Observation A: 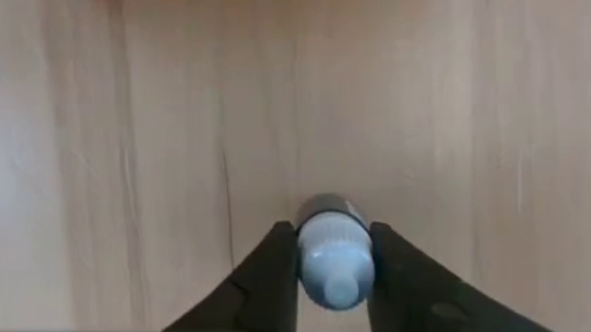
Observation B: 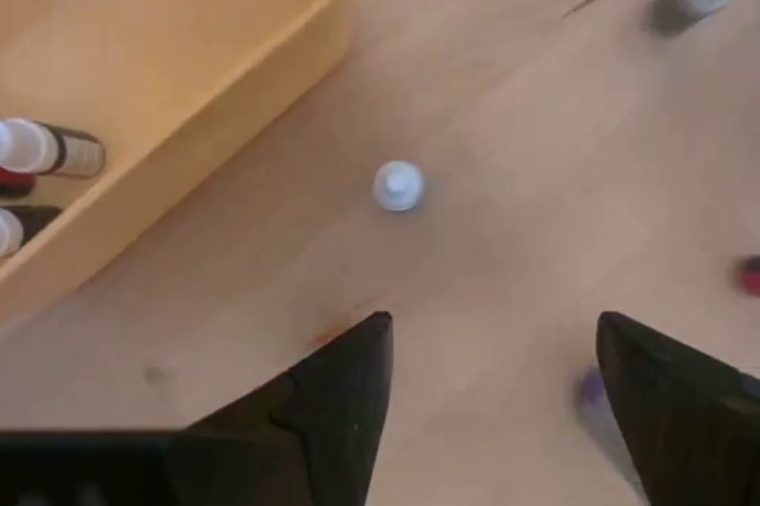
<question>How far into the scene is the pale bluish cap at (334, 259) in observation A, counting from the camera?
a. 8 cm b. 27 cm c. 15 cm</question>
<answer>a</answer>
